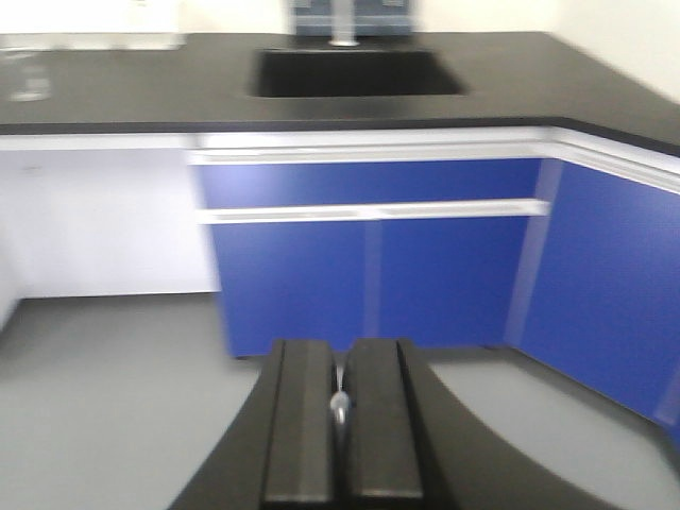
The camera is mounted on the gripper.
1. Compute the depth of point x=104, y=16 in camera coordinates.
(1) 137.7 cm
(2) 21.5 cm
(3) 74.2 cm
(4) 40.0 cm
1
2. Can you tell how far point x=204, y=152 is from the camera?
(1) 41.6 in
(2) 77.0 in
1
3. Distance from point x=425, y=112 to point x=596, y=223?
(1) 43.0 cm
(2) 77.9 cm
1
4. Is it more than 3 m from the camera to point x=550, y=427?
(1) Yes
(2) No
2
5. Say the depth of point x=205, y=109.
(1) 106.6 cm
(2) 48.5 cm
1
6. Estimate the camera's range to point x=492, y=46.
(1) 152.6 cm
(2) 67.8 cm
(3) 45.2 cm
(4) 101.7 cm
1
